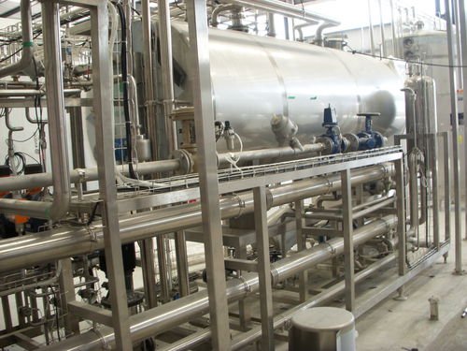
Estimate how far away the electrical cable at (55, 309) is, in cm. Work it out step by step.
Edges: (54, 285), (56, 339)
Actual size ≈ 26.6 cm
Size in pixels = √((56 − 54)² + (339 − 285)²) = 54 px
Focal length ≈ 510 px
Depth = focal length × actual size / size in pixels = 510 × 26.6 / 54 = 251.2 cm
